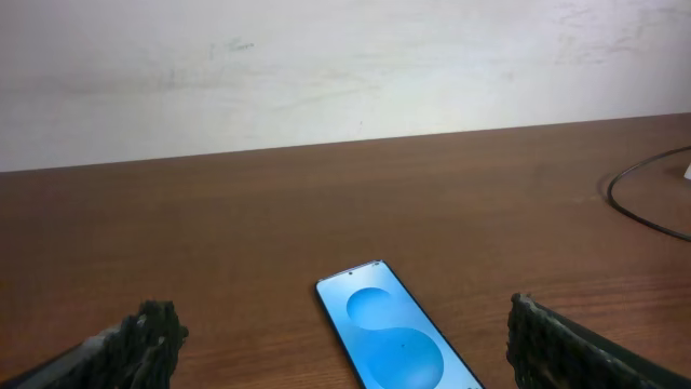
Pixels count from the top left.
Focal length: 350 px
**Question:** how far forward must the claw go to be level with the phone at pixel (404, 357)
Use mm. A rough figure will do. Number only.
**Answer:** 112

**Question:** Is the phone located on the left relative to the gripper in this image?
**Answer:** No.

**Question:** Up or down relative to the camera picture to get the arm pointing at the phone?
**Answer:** down

